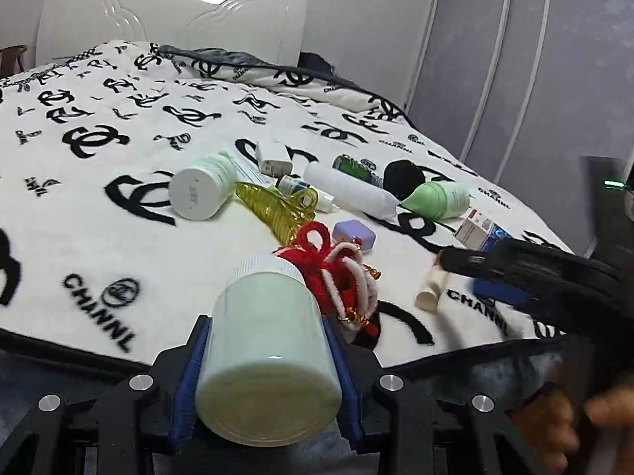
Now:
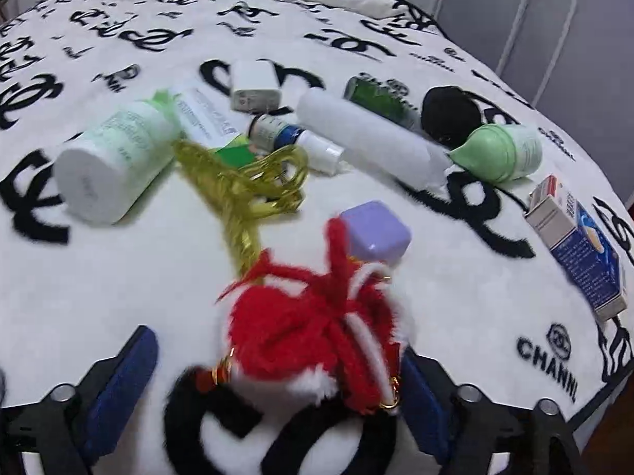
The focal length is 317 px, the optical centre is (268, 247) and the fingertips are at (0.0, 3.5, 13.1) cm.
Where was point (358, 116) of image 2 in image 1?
[342, 179]
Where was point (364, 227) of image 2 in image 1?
[349, 229]
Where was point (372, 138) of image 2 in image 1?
[351, 191]
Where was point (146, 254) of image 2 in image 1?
[229, 235]
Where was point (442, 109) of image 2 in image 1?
[398, 175]
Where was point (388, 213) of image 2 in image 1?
[362, 225]
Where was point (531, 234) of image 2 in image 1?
[458, 244]
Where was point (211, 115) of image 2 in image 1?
[253, 173]
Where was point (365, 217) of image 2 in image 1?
[349, 225]
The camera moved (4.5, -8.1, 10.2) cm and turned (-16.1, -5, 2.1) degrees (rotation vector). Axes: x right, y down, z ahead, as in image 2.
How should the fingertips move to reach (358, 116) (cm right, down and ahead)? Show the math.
Same point in image 1: (342, 179)
Lens distortion: too large to triangulate
Depth by eye ≈ 19.1 cm
Right of the camera ≈ 6.0 cm
Down from the camera ≈ -8.6 cm
Offset = (right, down, depth) - fingertips = (6.0, -8.6, 19.1) - (0.0, 3.5, 13.1) = (6.0, -12.1, 6.0) cm
Between the fingers? no
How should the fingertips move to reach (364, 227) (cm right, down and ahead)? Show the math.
Same point in image 1: (349, 229)
Lens distortion: small
Corrected for the turn = (349, 229) rotated by (16.1, 5, -2.1) degrees = (383, 130)
Shift in y = 130 - 227 = -97 px
Pixels from centre = 130 - 247 = -117 px
Depth = (focal length · move down - pixels from centre · move ahead) / shift = (317 · (-8.1) - (-117) · 10.2) / (-97) = (-2567.7 - (-1193.4)) / (-97) = -1374.3 / (-97) = 14.2 cm
Right of the camera = (x - centre x) · depth / focal length = (364 - 268) · 14.2 / 317 = 4.3 cm
Down from the camera = (y - centre y) · depth / focal length = (227 - 247) · 14.2 / 317 = -0.9 cm
Offset = (right, down, depth) - fingertips = (4.3, -0.9, 14.2) - (0.0, 3.5, 13.1) = (4.3, -4.4, 1.1) cm
Between the fingers? no
